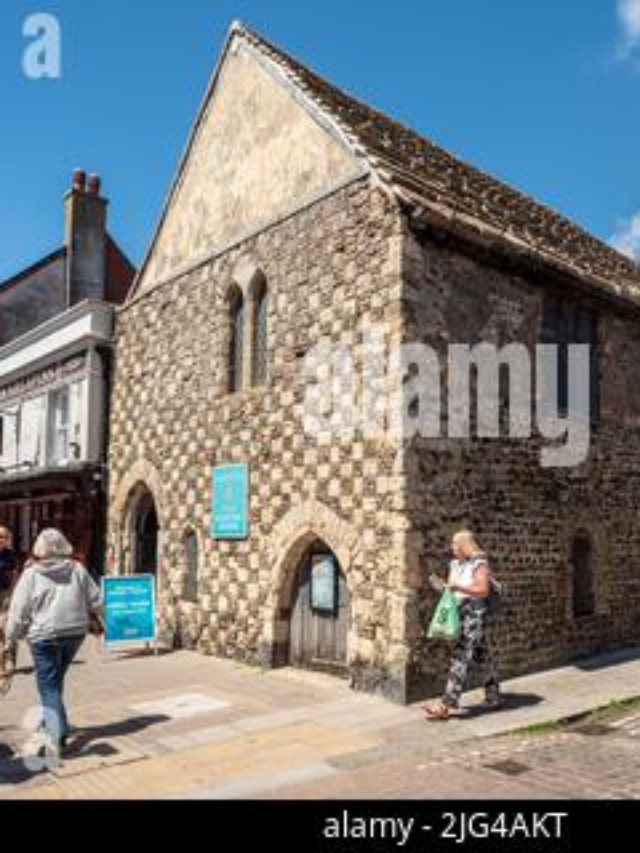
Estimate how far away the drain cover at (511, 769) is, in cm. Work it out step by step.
Opposite edges: (490, 764), (528, 771)
Actual size ~ 28.9 cm
Size in pixels = sqrt((528 - 490)**2 + (771 - 764)**2) = 39 px
Focal length ~ 830 px
Depth = focal length * actual size / size in pixels = 830 * 28.9 / 39 = 615.1 cm
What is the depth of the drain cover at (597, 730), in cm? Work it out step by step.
Opposite edges: (574, 728), (616, 730)
Actual size ~ 38.3 cm
Size in pixels = sqrt((616 - 574)**2 + (730 - 728)**2) = 42 px
Depth = focal length * actual size / size in pixels = 830 * 38.3 / 42 = 756.9 cm
